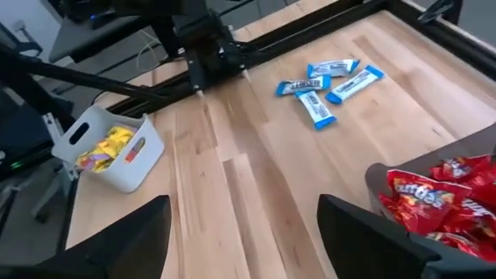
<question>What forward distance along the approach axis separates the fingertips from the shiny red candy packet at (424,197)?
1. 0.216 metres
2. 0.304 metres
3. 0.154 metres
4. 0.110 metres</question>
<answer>3. 0.154 metres</answer>
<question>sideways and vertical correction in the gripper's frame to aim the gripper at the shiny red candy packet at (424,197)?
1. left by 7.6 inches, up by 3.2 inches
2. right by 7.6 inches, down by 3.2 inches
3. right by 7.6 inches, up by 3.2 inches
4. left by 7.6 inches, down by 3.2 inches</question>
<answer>2. right by 7.6 inches, down by 3.2 inches</answer>
